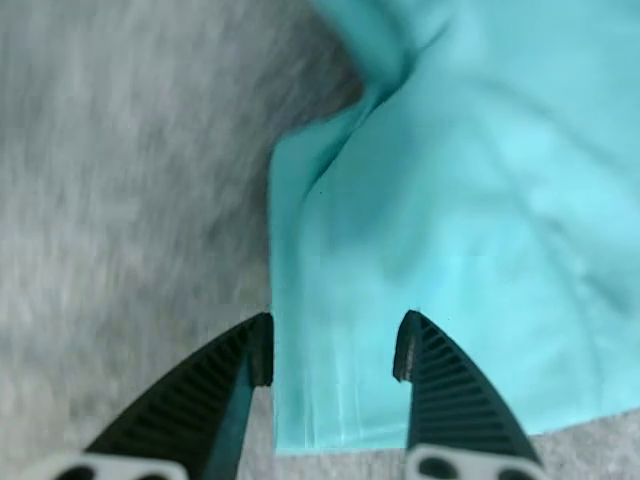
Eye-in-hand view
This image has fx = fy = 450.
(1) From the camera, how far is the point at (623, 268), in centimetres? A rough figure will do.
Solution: 17 cm
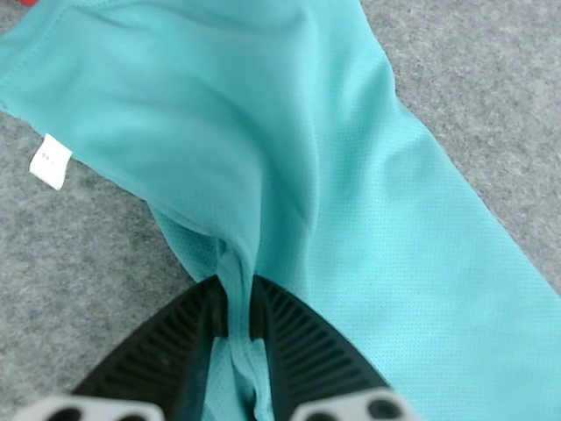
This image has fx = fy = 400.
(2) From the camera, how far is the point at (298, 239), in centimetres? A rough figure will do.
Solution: 14 cm
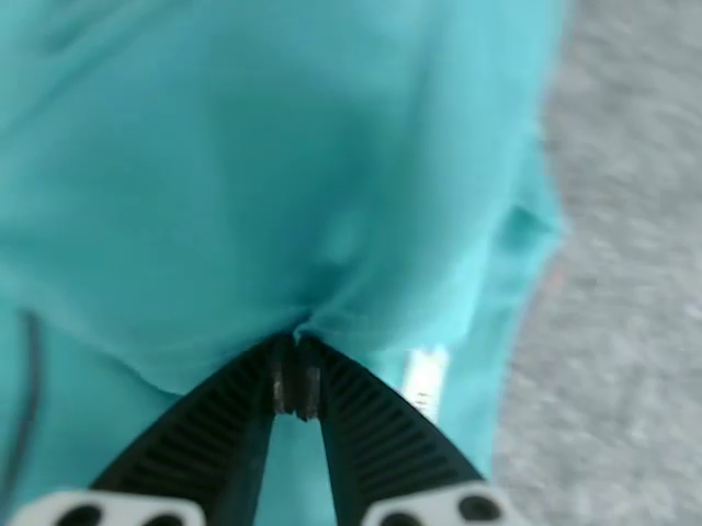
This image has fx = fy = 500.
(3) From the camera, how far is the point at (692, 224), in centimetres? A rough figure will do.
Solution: 13 cm
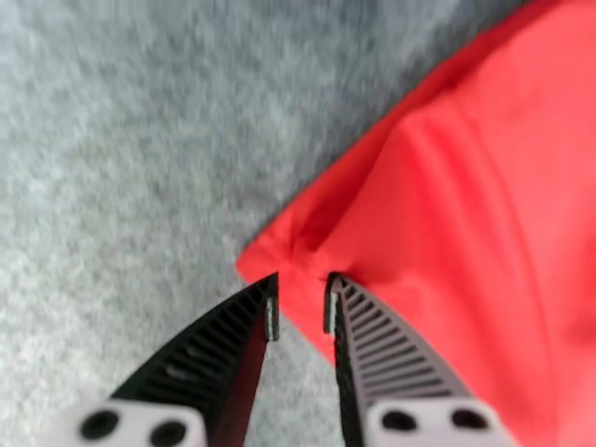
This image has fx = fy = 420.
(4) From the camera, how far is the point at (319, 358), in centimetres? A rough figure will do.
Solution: 15 cm
